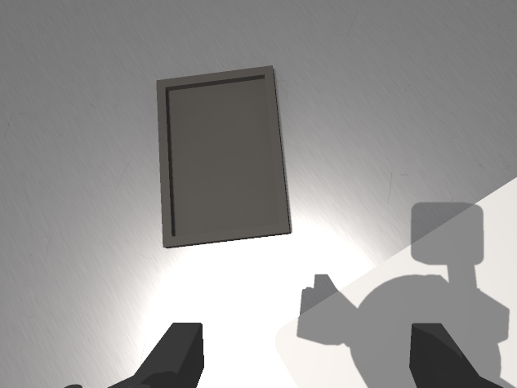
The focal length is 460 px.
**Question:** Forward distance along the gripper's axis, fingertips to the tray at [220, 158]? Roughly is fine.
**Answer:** Looks like 0.24 meters.

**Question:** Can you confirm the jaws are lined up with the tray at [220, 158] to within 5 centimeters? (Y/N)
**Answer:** N.

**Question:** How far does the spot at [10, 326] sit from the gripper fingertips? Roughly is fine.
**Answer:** Close to 0.32 meters.

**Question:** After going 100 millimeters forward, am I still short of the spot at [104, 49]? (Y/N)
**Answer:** Y.

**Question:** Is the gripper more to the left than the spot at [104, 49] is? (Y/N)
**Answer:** N.

